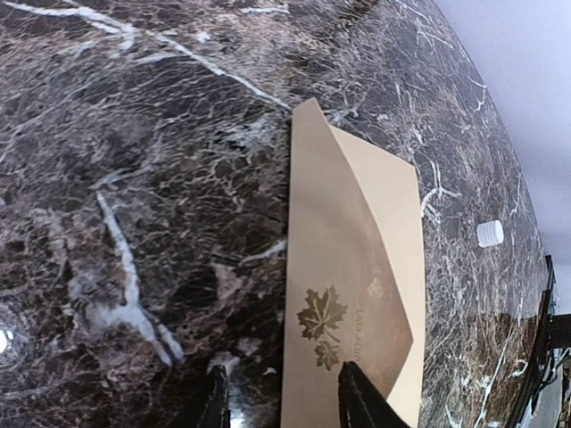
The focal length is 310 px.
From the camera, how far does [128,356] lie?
0.310 feet

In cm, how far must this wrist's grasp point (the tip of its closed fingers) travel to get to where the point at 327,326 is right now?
3.0

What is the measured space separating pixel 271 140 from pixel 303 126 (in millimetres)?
18

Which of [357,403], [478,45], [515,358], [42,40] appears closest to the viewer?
[357,403]

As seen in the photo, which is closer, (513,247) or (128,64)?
(128,64)

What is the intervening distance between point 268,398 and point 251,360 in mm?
20

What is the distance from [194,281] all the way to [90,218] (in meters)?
0.047

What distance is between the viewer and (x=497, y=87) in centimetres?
45.1

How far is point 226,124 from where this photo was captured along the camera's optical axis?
0.452ft

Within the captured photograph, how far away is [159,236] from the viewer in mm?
111

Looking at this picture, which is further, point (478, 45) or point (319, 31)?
point (478, 45)

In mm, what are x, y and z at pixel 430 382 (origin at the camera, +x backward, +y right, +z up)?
(-178, 109, -119)

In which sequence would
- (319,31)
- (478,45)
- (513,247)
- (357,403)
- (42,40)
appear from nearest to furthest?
(357,403) → (42,40) → (319,31) → (513,247) → (478,45)

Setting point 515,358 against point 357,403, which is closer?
point 357,403

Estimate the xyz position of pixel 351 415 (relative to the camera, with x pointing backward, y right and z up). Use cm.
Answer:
(-7.7, 2.2, -6.0)

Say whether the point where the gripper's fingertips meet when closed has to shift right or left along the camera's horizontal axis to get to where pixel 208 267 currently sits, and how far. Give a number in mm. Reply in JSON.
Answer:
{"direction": "left", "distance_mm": 30}

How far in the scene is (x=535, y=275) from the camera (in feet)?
1.270

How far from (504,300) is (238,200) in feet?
1.086

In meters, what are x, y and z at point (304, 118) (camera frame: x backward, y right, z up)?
(-0.152, 0.014, 0.050)

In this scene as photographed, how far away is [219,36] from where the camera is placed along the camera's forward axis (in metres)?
0.148

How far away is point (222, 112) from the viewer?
0.138m

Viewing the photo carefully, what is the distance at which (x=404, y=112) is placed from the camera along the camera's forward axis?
0.229 meters

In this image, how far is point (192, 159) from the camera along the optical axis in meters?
0.125

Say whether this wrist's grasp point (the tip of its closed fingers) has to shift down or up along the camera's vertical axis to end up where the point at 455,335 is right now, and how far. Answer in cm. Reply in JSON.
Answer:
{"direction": "down", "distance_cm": 4.2}

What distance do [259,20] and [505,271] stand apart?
36.4 cm

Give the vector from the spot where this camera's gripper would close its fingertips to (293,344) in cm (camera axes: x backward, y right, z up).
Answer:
(-3.1, 0.4, -0.1)

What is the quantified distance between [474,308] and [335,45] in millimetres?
252
